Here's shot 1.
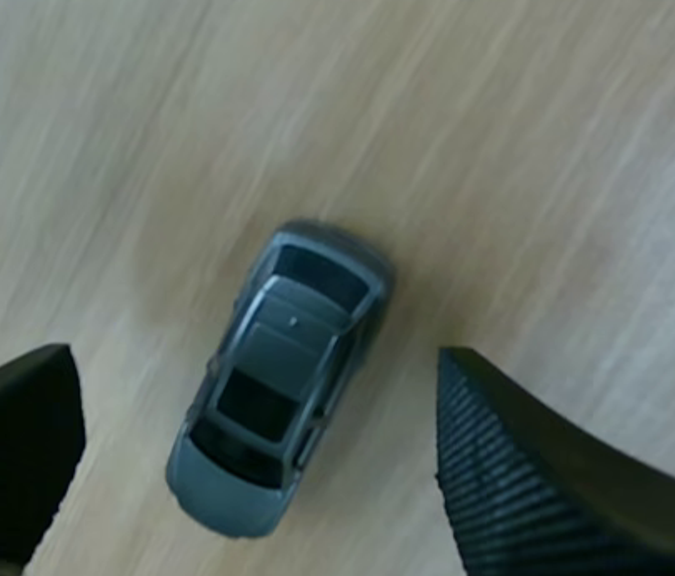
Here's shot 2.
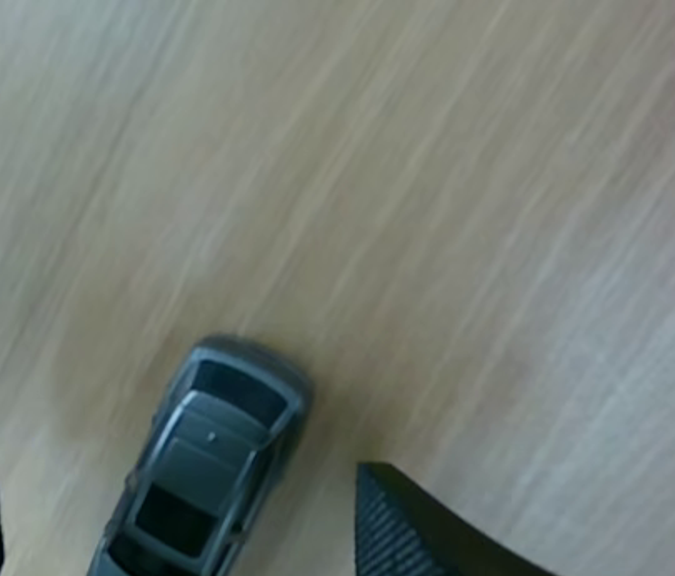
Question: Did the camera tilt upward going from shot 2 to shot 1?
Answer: no

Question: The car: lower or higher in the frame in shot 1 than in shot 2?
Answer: higher

